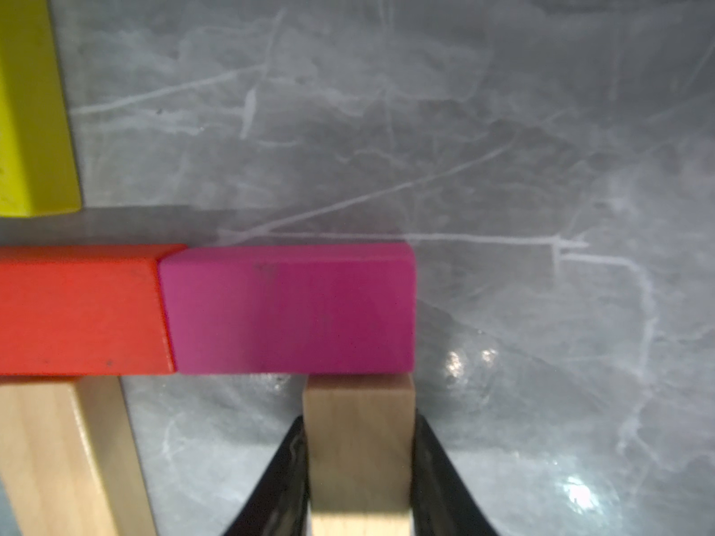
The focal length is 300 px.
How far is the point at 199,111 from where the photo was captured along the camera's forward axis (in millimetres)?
73

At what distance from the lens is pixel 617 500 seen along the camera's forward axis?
0.338 feet

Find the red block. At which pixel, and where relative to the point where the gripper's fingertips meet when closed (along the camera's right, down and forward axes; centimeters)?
[48,310], offset (-7.2, -4.0, -2.6)

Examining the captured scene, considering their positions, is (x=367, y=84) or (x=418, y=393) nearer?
(x=367, y=84)

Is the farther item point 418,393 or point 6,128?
point 418,393

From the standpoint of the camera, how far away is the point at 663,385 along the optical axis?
0.303 feet

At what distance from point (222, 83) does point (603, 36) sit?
9.0cm

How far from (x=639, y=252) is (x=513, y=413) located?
5.5cm

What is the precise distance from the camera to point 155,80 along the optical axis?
0.071 m

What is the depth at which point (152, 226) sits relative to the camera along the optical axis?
3.16 inches

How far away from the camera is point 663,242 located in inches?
3.23

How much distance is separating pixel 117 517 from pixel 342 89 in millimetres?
133

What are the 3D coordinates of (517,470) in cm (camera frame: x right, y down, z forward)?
(5.1, 6.1, 10.0)

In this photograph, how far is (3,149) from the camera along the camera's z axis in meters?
0.062

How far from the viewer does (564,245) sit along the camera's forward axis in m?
0.082

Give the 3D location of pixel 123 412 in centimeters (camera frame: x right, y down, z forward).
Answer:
(-7.3, 4.2, 9.2)

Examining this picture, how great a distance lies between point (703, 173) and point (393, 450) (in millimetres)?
102

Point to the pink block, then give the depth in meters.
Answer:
(289, 310), 0.072 meters
